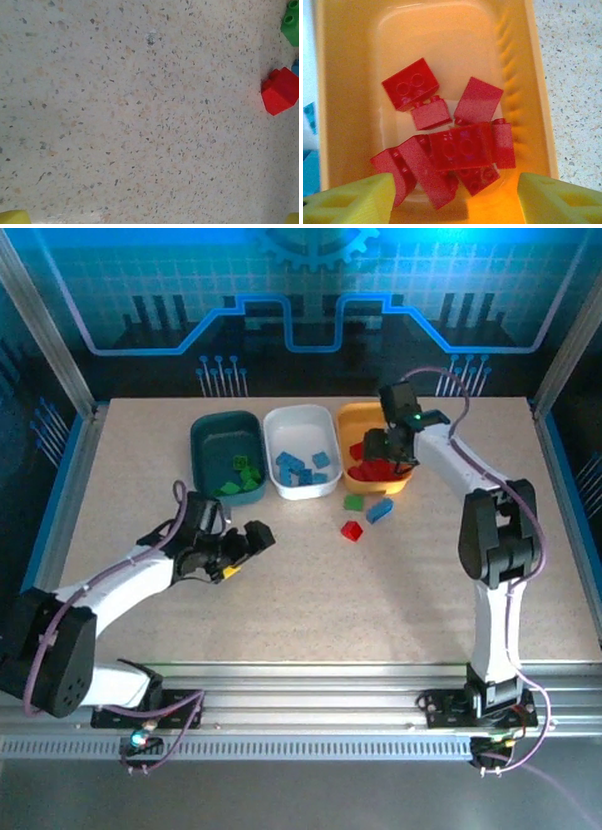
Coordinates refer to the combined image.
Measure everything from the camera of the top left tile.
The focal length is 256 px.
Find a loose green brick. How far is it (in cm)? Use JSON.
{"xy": [298, 22], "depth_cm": 24.6}
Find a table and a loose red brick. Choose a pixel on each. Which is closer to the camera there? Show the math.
Table: pixel (107, 105), depth ≈ 15.1 cm
Loose red brick: pixel (283, 92), depth ≈ 24.4 cm
Comparison: 15.1 < 24.4
Answer: table
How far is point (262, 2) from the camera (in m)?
0.228
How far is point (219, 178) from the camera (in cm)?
24.2
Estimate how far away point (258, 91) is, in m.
0.254
